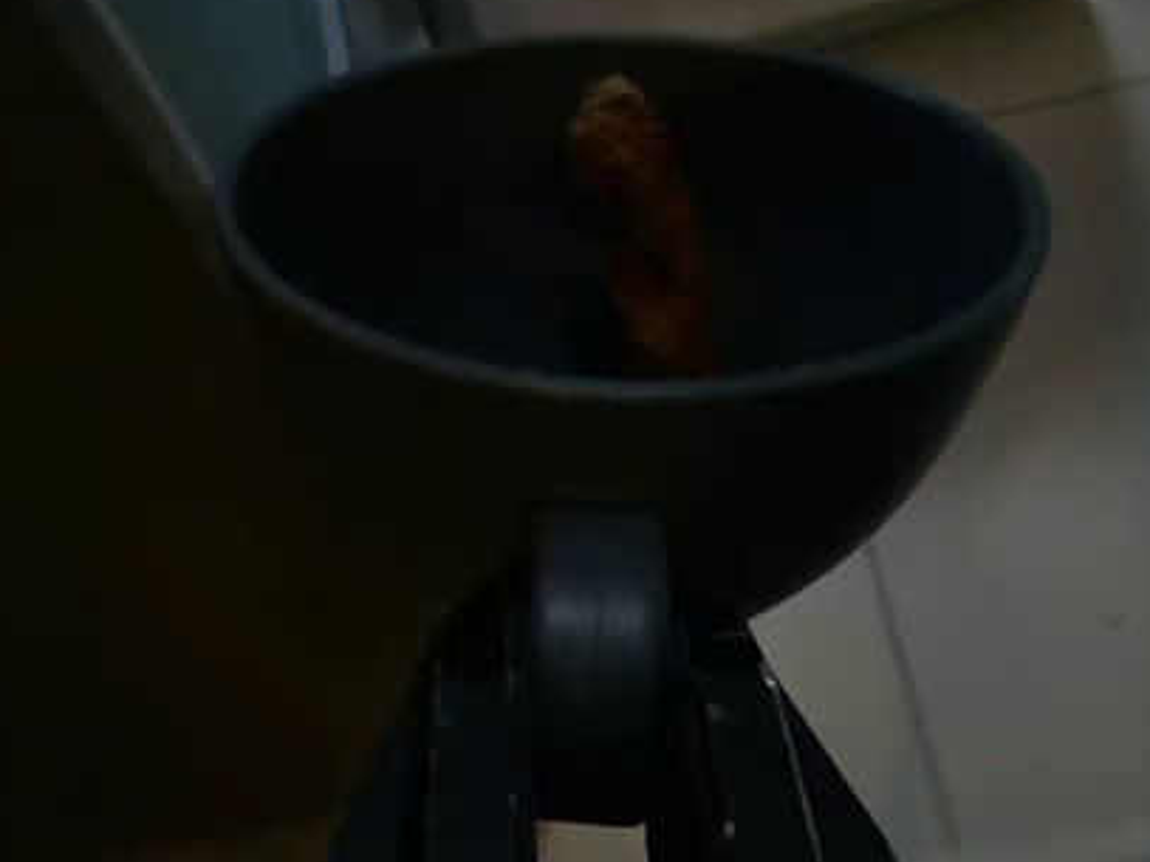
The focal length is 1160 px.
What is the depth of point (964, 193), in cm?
15.0
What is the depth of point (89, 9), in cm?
15.8
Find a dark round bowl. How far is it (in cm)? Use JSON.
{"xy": [792, 450], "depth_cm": 10.2}
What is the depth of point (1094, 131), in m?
0.83
